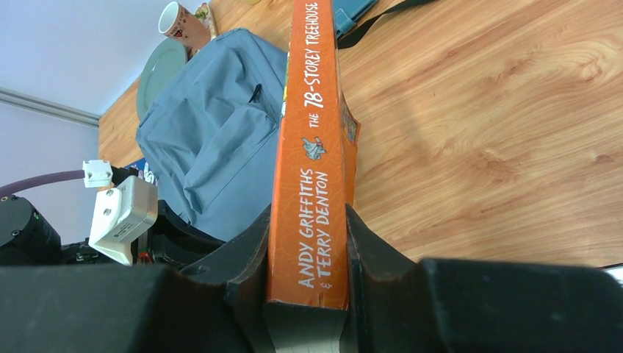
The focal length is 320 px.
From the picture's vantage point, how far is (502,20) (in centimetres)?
34.5

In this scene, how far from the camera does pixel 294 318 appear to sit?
0.088 metres

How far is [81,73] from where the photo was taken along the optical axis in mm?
859

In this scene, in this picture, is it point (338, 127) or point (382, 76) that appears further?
point (382, 76)

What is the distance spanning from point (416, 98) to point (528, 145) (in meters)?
0.133

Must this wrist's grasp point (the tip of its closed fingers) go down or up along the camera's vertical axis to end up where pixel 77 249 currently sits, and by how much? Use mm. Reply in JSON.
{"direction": "down", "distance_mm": 50}

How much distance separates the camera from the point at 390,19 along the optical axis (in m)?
0.430

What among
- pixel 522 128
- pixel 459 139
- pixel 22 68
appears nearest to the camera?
pixel 522 128

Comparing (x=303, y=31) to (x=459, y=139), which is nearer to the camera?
(x=303, y=31)

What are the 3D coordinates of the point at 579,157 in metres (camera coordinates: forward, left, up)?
(0.285, -0.248, 0.016)

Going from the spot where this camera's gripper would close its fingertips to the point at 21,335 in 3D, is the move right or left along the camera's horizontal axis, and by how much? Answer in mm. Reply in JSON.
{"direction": "left", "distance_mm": 22}

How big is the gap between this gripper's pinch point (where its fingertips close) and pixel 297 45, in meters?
0.081

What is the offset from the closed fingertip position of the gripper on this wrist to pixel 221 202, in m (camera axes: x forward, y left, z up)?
(0.354, 0.133, -0.026)

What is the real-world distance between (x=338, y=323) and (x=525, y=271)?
66 mm

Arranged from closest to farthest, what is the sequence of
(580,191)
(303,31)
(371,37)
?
(303,31) < (580,191) < (371,37)

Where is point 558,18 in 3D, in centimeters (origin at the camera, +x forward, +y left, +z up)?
(31.3, -25.2, 15.7)

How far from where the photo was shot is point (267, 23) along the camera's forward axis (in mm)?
586

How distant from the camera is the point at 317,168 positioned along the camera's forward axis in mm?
112

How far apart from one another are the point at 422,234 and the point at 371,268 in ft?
0.999

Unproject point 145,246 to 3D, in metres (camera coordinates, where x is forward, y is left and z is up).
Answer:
(0.273, 0.142, -0.063)

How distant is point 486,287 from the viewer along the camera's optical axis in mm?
33

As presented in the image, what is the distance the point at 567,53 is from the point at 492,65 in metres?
0.064

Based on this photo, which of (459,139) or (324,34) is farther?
(459,139)

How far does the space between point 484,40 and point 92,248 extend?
457 millimetres

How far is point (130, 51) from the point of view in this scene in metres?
0.827

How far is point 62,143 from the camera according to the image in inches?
36.78

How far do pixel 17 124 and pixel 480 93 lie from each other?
3.691 ft
